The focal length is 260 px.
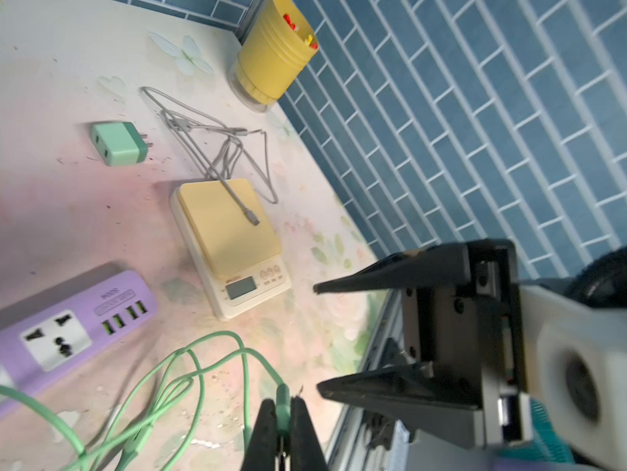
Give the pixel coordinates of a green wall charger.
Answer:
[118,143]

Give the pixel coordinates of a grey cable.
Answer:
(237, 132)

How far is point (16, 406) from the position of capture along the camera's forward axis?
16.3 centimetres

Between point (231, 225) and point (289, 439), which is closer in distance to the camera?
point (289, 439)

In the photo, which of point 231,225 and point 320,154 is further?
point 320,154

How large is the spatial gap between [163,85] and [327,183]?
39.7cm

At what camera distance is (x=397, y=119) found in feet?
2.073

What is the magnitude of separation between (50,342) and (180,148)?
11.11 inches

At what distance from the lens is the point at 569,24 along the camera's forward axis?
1.619 ft

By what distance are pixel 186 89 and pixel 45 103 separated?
0.210 m

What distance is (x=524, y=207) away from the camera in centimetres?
60.0

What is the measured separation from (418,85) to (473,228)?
1.045ft

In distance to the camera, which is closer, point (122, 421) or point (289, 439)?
point (289, 439)

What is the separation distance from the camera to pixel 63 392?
18.6cm

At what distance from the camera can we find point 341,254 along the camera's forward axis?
588 millimetres

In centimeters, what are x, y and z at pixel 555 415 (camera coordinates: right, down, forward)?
(9.0, 6.3, 10.6)

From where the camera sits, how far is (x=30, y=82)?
26.3 cm

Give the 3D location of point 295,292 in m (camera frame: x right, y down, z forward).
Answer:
(-0.032, 0.090, 0.433)

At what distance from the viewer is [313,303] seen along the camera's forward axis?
17.90 inches
